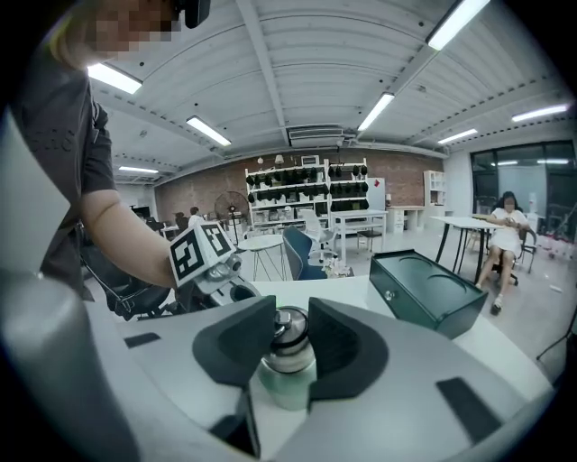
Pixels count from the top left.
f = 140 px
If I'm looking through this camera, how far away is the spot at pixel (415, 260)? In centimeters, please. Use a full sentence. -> The distance from the camera to the spot at pixel (415, 260) is 27.8 centimeters.
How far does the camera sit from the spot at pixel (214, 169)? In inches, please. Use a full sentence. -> From the lens, the spot at pixel (214, 169) is about 151.8 inches away.
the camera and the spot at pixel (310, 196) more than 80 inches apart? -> Yes
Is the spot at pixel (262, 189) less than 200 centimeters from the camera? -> No
